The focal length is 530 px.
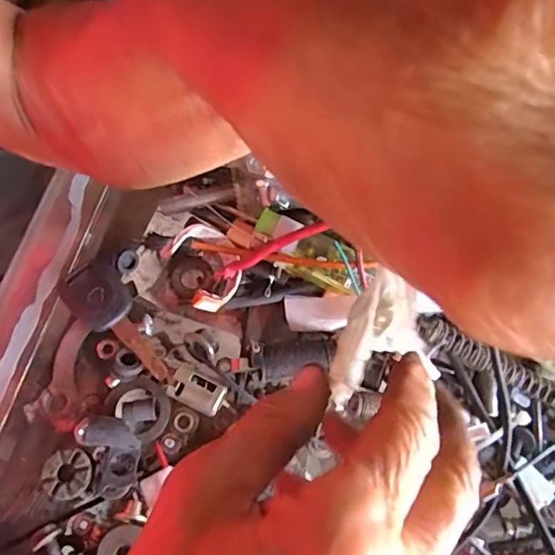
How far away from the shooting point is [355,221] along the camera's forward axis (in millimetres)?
68

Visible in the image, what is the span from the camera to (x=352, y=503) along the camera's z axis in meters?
0.125

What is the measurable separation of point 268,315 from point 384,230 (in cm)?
22.6

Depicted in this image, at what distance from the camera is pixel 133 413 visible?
25.5 centimetres

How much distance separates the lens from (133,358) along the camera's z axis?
0.260m

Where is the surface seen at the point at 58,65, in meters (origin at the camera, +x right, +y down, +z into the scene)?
(-0.082, -0.079, 0.198)

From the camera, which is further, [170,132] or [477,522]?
[477,522]

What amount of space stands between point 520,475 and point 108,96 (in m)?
0.244

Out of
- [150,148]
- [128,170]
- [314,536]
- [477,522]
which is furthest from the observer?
[477,522]

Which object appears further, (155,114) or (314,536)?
(155,114)

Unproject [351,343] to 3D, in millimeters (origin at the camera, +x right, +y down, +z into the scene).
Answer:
(30, 27, 219)

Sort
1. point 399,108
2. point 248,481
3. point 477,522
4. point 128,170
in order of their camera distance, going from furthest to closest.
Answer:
point 477,522
point 128,170
point 248,481
point 399,108

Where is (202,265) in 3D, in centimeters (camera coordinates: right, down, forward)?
(-4.1, -0.6, 28.8)

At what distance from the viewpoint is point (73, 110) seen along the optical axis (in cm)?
20.4

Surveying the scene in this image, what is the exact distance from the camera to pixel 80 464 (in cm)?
24.1

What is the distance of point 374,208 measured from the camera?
0.062 meters

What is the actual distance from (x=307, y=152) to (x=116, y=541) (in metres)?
0.224

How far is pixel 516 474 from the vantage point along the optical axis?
0.827 ft

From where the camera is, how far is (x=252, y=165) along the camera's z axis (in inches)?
10.97

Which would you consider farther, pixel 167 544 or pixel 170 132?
pixel 170 132

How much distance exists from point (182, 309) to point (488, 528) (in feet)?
0.615

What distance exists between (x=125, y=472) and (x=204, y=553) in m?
0.127

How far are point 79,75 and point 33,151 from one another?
0.092 meters
